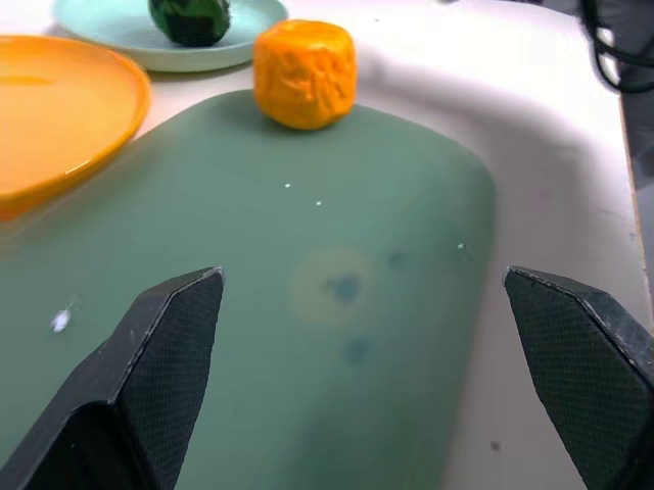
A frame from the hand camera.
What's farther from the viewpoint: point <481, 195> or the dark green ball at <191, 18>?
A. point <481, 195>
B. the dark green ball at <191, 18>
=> B
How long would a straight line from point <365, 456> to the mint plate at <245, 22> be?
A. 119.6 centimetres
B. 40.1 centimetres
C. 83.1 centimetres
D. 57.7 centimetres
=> B
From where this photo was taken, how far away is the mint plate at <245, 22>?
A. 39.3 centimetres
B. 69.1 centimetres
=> A
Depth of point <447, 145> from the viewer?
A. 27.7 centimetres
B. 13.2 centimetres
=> A
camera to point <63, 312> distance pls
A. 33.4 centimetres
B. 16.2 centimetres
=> B
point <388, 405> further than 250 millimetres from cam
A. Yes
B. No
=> B
